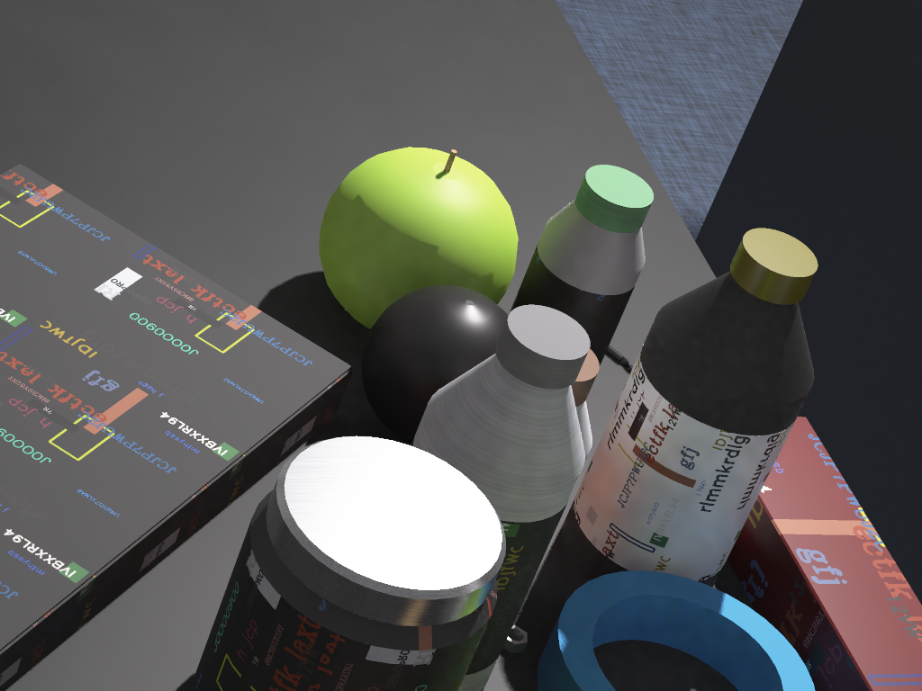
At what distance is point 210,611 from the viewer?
1.033m

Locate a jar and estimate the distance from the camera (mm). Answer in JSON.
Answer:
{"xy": [358, 576], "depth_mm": 834}

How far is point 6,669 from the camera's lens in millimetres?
958

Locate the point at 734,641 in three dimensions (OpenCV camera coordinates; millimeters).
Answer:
(105, 114, 1089)

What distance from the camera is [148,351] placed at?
1.100 metres

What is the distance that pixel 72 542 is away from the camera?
998mm

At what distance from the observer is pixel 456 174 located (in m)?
1.177

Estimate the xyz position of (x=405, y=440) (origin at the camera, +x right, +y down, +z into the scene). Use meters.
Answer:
(-0.022, 0.038, 1.137)

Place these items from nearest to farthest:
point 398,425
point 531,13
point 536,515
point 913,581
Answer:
point 536,515
point 398,425
point 531,13
point 913,581

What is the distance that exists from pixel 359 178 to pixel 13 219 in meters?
0.144

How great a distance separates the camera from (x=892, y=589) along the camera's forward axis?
1.115 meters

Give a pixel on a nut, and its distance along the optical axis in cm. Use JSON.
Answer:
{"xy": [518, 641], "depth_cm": 106.6}

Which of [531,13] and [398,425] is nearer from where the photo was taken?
[398,425]

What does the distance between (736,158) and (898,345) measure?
0.818 ft

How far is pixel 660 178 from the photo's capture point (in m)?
2.935

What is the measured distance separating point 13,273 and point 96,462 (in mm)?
112

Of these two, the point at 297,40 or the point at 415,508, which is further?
the point at 297,40

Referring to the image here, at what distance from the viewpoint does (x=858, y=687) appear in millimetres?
1068

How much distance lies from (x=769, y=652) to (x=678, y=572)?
0.051 m
